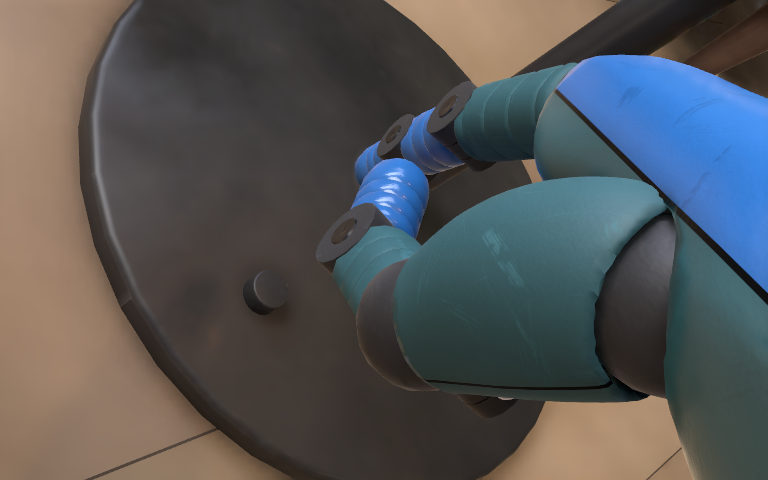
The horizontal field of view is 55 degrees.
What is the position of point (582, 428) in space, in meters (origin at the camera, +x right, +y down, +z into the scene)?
(0.111, 0.106, 0.412)

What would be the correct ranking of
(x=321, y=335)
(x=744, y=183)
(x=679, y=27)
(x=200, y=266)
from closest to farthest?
(x=744, y=183) → (x=679, y=27) → (x=200, y=266) → (x=321, y=335)

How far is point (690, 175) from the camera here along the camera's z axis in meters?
0.08

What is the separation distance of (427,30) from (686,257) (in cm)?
41.5

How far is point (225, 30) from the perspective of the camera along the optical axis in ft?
1.08

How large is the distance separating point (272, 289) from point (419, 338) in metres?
0.18

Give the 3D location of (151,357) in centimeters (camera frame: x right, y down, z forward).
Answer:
(-8.3, 4.2, 26.2)

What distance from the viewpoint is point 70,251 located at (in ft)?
0.85

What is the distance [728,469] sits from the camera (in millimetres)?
67

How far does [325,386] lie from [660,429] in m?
0.27

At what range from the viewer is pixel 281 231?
0.30 m

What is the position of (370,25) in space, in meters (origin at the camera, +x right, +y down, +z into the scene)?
(-0.007, -0.118, 0.404)

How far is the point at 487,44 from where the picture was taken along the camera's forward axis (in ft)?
1.68

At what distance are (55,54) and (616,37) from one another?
0.21 metres

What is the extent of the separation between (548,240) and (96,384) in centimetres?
20.2

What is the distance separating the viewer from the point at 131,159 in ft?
0.90

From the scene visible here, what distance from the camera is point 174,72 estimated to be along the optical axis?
0.30m

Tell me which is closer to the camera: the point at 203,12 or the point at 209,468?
the point at 209,468

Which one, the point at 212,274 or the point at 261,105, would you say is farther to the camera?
the point at 261,105

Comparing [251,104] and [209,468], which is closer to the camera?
[209,468]

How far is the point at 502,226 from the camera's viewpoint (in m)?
0.10

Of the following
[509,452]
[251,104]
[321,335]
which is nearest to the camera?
[321,335]

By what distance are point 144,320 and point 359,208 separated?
0.13 m
